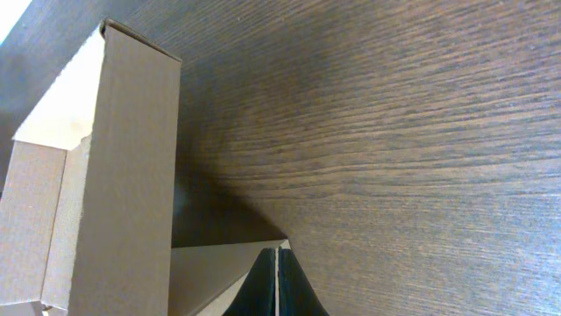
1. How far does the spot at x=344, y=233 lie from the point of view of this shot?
approx. 0.173 m
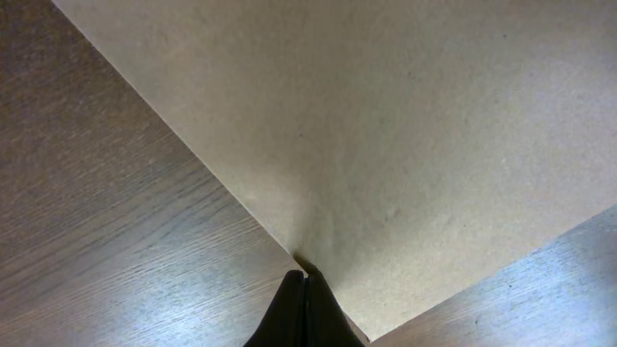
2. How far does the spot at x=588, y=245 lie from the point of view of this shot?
approx. 0.233 m
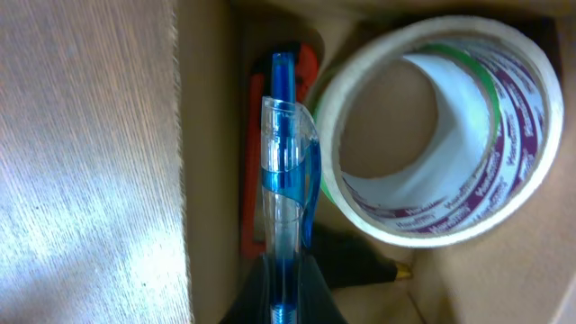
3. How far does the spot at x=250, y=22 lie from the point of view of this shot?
approx. 0.165 m
